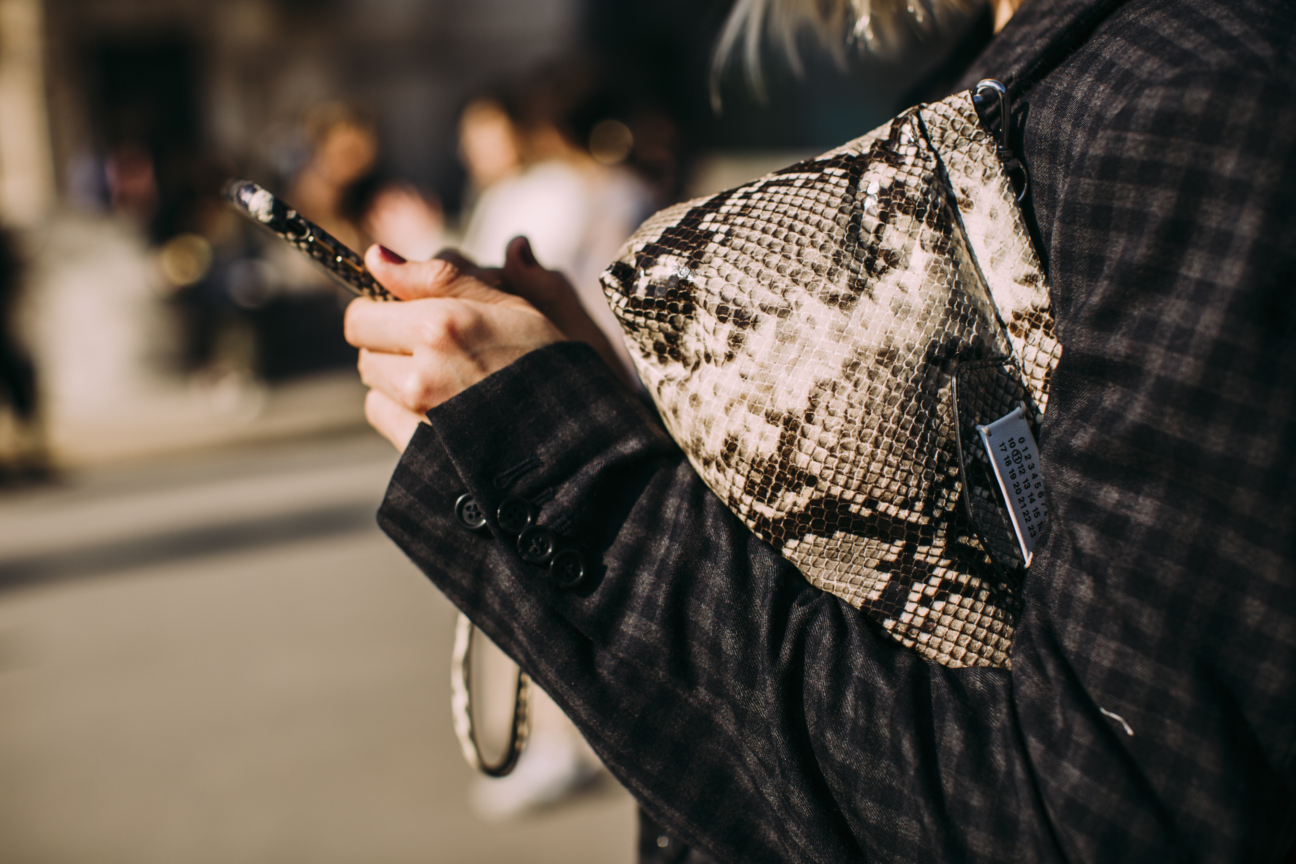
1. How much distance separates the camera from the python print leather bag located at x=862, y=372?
~54 cm
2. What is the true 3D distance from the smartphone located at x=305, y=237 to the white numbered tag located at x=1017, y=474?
~34 cm
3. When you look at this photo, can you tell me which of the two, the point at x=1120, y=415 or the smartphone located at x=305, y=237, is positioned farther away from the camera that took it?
The smartphone located at x=305, y=237
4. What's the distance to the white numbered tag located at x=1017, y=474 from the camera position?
~55 cm
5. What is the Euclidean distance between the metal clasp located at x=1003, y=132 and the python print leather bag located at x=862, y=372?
~13 cm
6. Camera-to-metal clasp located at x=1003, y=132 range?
~56 cm
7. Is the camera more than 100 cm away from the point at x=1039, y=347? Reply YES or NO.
NO
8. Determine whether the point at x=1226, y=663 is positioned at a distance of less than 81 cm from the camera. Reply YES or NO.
YES
